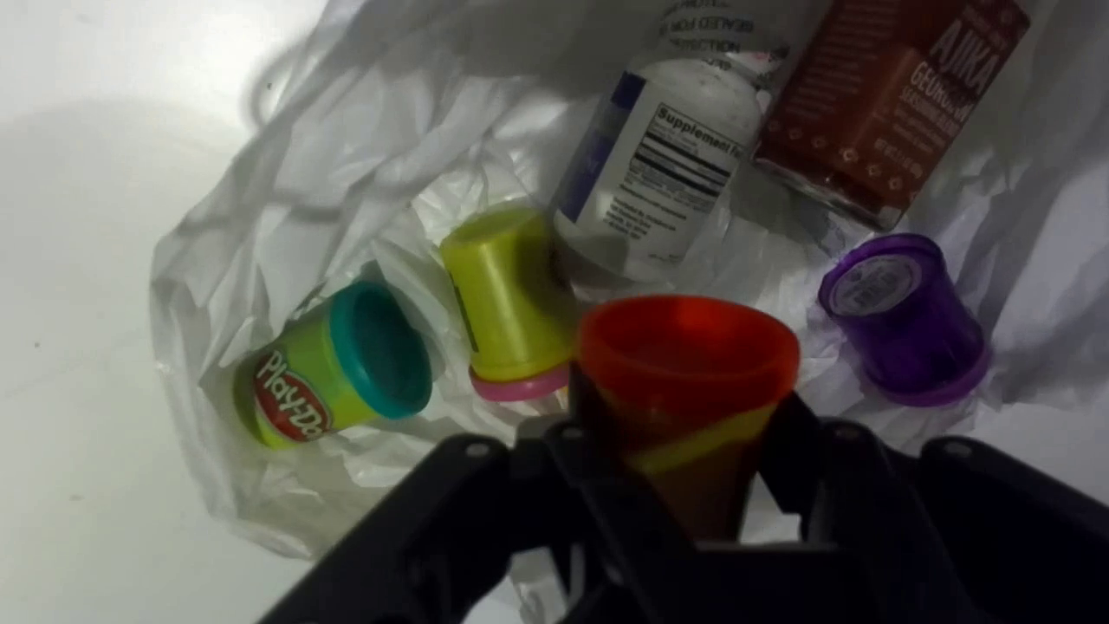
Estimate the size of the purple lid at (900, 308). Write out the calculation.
Real size: about 7.1 cm
Edges: (860, 246), (959, 399)
Size in pixels = sqrt((959 - 860)^2 + (399 - 246)^2) = 182 px
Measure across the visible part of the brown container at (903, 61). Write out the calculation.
Real size: about 5.4 cm
Edges: (815, 36), (959, 131)
Size in pixels = sqrt((959 - 815)^2 + (131 - 36)^2) = 173 px
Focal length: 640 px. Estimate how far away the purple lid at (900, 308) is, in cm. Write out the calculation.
Distance = focal length * real size / size in pixels = 640 * 7.1 / 182 = 25.0 cm
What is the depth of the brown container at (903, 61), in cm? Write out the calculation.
Distance = focal length * real size / size in pixels = 640 * 5.4 / 173 = 20.0 cm
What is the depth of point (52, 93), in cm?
20.1
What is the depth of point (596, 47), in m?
0.213
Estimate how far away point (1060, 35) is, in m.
0.223
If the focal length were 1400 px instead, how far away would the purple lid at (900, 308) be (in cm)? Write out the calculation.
Distance = focal length * real size / size in pixels = 1400 * 7.1 / 182 = 54.6 cm
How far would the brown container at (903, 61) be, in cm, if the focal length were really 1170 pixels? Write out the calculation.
Distance = focal length * real size / size in pixels = 1170 * 5.4 / 173 = 36.5 cm
